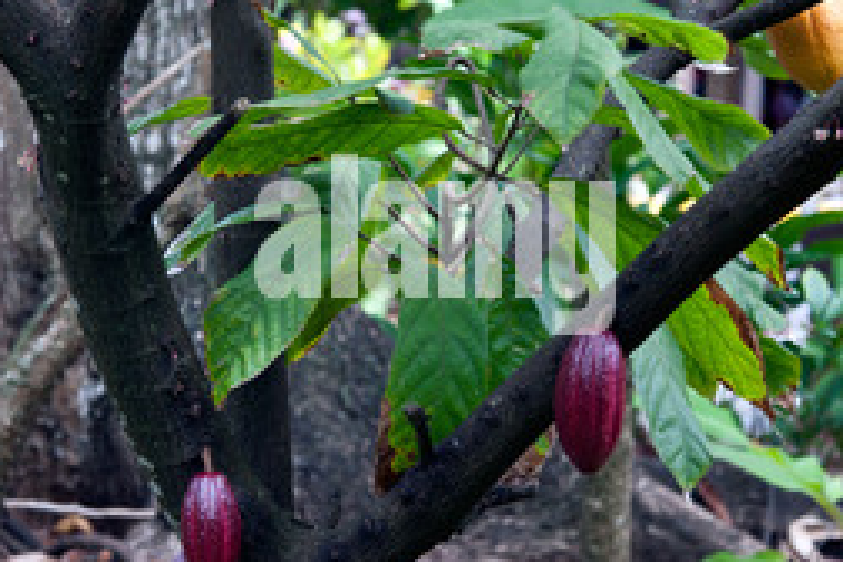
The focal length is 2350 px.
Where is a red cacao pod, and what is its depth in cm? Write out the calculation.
Pixel: (590, 399)
Edge pixels: (587, 470), (597, 332)
Apparent size = √((597 − 587)² + (470 − 332)²) = 138 px
Physical size ≈ 15.9 cm
Depth = focal length × physical size / apparent size = 2350 × 15.9 / 138 = 270.8 cm
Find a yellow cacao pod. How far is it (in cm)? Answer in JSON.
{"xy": [811, 28], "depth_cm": 300.5}
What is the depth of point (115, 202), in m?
2.949
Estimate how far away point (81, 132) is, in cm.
288.4
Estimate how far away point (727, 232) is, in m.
2.682
